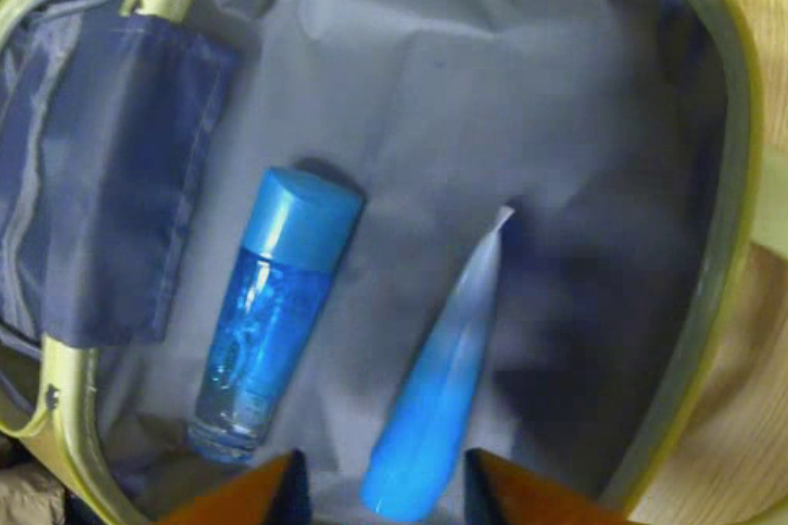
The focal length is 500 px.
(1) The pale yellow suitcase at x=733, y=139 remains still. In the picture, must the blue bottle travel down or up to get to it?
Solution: up
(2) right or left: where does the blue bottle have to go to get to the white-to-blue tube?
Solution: right
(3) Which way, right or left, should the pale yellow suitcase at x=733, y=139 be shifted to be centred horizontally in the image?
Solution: left
